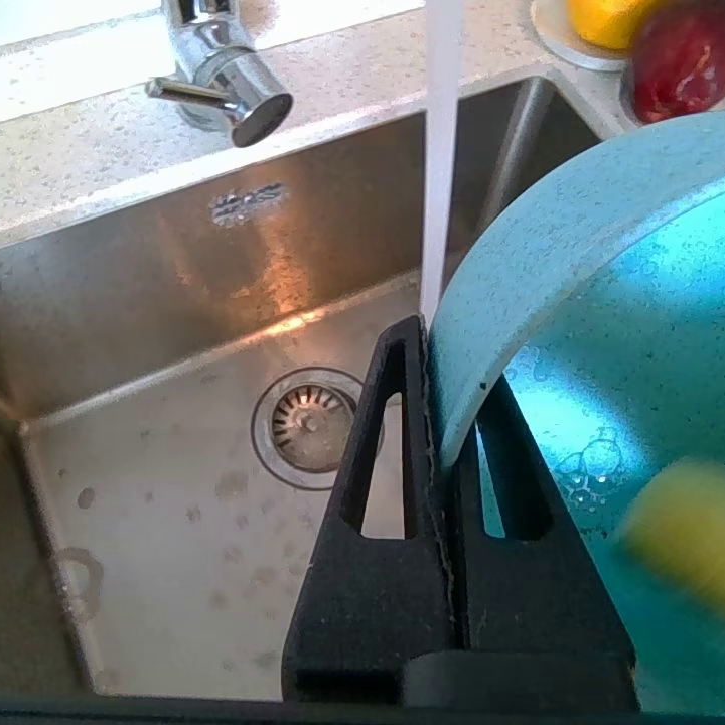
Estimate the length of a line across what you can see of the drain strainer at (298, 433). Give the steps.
Physical span ≈ 10.8 cm
Opposite edges: (284, 482), (318, 368)
Span in pixels = √((318 − 284)² + (482 − 368)²) = 119 px
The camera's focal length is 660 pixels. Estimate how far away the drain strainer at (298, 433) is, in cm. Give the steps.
Distance = focal length × physical span ÷ span in pixels = 660 × 10.8 ÷ 119 = 59.9 cm
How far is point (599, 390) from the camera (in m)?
0.179
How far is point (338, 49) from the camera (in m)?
0.509
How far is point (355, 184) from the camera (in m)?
0.509
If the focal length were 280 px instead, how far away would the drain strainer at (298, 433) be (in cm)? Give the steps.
Distance = focal length × physical span ÷ span in pixels = 280 × 10.8 ÷ 119 = 25.4 cm
